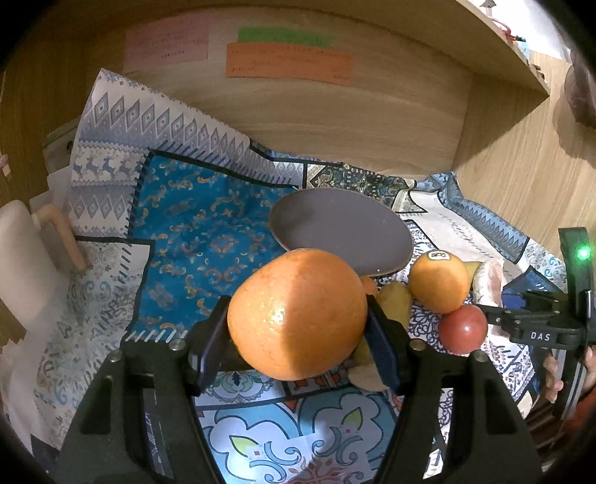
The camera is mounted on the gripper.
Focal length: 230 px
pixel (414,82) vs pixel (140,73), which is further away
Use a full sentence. Of the pair pixel (414,82) and pixel (140,73), the one farther out is pixel (414,82).
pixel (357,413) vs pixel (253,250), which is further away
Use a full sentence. Of the pair pixel (357,413) and pixel (253,250), the one farther out is pixel (253,250).
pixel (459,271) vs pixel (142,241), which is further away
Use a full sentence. Of the pair pixel (459,271) and pixel (142,241), the one farther out is pixel (142,241).
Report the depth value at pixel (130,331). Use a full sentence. Along the camera's viewing axis, pixel (130,331) is 14.9 centimetres out.
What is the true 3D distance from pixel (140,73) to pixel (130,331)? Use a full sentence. A straight line from pixel (140,73) to pixel (130,331) would be 35.8 centimetres long.
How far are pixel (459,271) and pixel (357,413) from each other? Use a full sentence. The Euclidean distance from pixel (459,271) to pixel (357,413) measures 13.5 centimetres.
